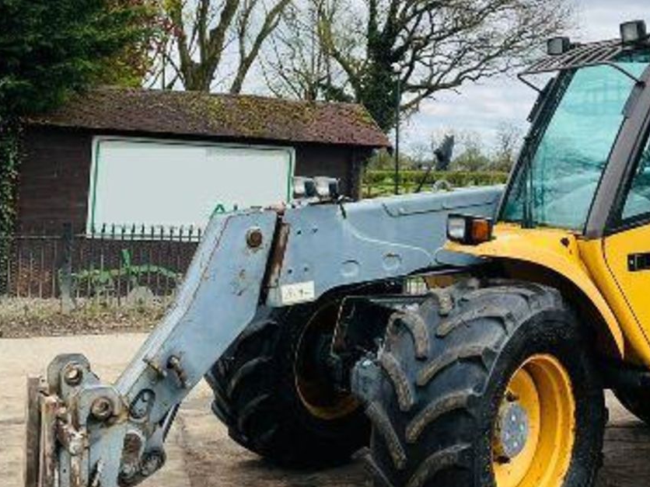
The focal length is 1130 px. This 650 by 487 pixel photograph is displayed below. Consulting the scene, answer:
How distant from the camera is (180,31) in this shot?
76.2 feet

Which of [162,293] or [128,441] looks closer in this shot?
[128,441]

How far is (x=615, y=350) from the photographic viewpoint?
4.78 meters

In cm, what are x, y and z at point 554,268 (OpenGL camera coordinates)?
(90, -10, -444)

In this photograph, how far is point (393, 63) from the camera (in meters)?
29.3

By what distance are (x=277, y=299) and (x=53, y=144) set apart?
37.0 ft

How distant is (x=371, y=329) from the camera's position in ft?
18.1

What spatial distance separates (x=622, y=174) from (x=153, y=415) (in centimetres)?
211

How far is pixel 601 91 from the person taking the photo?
500cm

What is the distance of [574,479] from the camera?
4536mm

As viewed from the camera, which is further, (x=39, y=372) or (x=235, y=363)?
(x=39, y=372)

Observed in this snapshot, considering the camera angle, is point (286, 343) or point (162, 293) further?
point (162, 293)

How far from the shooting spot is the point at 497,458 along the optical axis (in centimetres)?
439

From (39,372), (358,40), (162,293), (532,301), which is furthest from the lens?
(358,40)

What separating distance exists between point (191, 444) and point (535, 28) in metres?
24.0

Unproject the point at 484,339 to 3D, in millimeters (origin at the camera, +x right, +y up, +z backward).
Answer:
(580, -343, -4125)

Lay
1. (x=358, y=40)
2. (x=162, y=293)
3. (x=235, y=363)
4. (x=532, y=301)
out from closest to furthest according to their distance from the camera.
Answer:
(x=532, y=301) < (x=235, y=363) < (x=162, y=293) < (x=358, y=40)

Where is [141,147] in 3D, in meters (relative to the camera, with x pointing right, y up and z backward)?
(-2.51, 1.32, -15.65)

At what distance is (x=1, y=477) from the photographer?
5.98 metres

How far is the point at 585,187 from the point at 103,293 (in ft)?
31.5

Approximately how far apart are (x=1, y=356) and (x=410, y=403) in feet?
22.6

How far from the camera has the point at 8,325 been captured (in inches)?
471

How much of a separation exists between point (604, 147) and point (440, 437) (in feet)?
5.08
